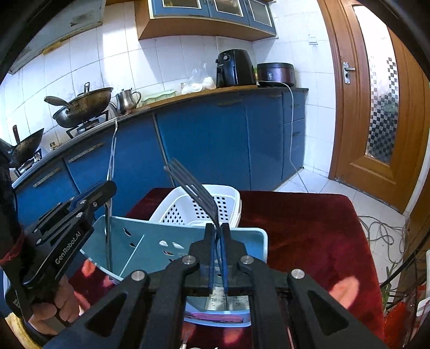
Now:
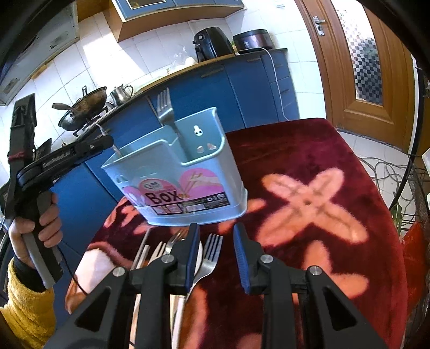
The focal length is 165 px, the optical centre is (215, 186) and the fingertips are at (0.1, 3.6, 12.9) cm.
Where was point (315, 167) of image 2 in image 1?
[335, 274]
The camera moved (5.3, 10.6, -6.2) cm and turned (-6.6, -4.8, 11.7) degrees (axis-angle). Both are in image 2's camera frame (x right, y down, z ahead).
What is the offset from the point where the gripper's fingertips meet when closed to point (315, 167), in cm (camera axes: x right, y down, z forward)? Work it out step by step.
Match in image 1: (335, 274)
Lens distortion: too large to triangulate
Depth ≈ 23.6 cm
Right of the camera ≈ 16.7 cm
Down from the camera ≈ -3.2 cm
From the fingertips = (right, down, depth) - fingertips = (16.7, -3.2, 23.6) - (0.1, 3.6, 12.9) = (16.6, -6.8, 10.7) cm
Between the fingers? no
